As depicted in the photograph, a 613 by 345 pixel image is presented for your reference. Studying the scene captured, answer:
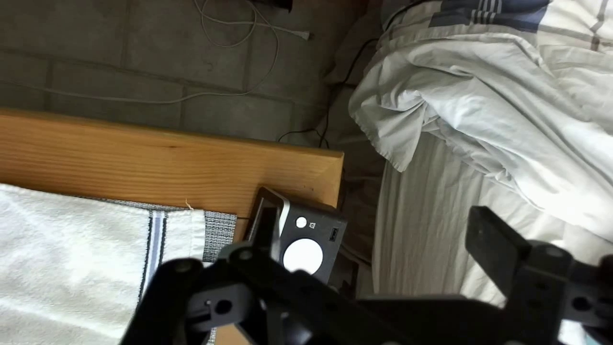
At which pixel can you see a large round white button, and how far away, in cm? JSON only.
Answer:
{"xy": [303, 255], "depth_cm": 34.5}

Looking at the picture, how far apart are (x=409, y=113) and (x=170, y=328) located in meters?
0.547

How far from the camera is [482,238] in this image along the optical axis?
14.6 cm

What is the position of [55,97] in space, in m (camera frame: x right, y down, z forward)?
(-0.621, -0.188, 0.861)

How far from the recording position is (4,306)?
32.4cm

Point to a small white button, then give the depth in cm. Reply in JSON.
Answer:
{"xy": [300, 222], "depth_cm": 33.6}

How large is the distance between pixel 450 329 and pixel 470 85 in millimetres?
455

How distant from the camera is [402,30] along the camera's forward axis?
575 mm

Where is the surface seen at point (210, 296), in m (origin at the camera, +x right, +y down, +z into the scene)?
(-0.031, 0.038, 0.110)

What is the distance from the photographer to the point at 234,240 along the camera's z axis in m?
0.389

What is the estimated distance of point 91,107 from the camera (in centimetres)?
88.6

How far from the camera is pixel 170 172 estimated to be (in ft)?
1.172

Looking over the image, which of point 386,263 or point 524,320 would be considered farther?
point 386,263

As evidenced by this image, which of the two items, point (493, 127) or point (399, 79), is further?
point (399, 79)

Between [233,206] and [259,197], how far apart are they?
3.1 centimetres

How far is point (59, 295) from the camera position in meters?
0.339

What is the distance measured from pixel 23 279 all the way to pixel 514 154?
0.569 meters

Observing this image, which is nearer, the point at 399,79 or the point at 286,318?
the point at 286,318

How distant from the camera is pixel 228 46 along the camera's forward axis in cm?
95.7
